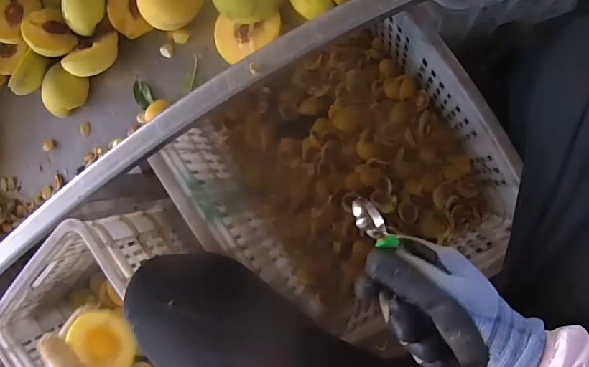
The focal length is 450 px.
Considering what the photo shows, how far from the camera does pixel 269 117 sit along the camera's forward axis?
0.729 m

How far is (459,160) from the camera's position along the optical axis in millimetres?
650

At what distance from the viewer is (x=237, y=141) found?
0.753 metres

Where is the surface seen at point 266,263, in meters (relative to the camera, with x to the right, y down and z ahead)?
(-0.039, 0.114, 0.625)

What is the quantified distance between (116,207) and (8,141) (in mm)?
257

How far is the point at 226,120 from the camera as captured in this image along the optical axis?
773mm

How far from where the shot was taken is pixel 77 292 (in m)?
0.816

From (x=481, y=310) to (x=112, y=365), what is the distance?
0.918 feet

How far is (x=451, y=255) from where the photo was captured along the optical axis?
30.4 cm

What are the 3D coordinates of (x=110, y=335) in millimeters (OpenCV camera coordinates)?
(-151, 120, 323)

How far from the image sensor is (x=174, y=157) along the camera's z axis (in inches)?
22.33

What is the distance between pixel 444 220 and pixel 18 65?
609mm

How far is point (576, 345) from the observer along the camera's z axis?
245mm

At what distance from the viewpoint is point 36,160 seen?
0.427 meters

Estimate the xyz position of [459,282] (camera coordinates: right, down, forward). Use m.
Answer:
(0.110, 0.062, 0.275)
